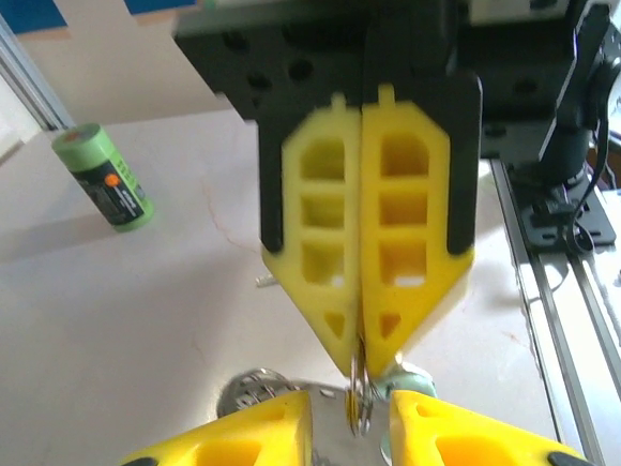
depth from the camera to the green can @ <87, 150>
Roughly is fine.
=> Roughly 40 centimetres from the viewpoint.
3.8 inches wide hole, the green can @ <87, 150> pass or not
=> Yes
